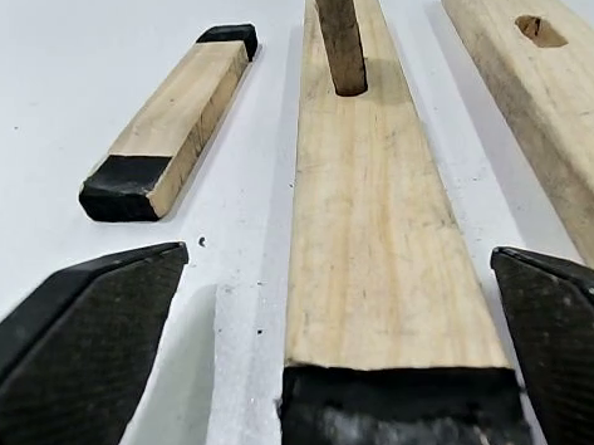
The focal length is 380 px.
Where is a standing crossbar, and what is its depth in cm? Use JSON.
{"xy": [332, 3], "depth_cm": 10.6}
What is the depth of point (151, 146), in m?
0.134
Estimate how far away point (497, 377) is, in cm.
6.3
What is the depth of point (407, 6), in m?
0.231
